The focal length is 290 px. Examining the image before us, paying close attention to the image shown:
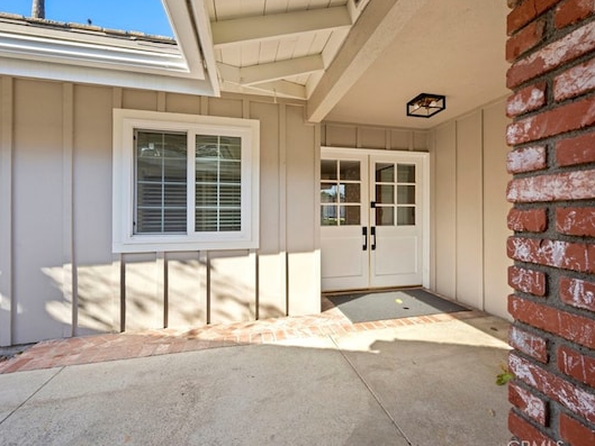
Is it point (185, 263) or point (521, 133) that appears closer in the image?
point (521, 133)

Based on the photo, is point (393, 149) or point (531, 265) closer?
point (531, 265)

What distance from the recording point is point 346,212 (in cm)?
432

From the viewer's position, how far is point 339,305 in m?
3.78

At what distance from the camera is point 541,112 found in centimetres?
71

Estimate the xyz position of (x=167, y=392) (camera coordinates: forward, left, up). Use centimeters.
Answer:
(210, 90, -119)

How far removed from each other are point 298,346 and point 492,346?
1.79m

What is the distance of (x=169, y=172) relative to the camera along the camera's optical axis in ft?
10.7

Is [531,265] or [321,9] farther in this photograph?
[321,9]

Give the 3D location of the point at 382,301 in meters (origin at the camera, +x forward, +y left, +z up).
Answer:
(3.84, -1.16, -1.05)

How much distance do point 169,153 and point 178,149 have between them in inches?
4.0

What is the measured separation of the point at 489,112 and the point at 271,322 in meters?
3.58

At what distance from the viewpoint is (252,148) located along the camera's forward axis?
3366 millimetres

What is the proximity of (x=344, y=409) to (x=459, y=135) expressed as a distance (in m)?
3.65

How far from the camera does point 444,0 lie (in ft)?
5.97

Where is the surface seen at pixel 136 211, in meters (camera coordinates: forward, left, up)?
(3.20, 1.71, 0.12)

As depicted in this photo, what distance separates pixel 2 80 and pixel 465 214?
5.30 m

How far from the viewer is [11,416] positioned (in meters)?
1.91

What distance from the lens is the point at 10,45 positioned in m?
2.42

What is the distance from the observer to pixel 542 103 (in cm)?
71

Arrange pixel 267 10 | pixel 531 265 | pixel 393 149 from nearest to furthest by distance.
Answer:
pixel 531 265 → pixel 267 10 → pixel 393 149

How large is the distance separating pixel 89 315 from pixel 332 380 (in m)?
2.57

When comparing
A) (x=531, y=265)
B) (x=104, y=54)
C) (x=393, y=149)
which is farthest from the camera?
(x=393, y=149)
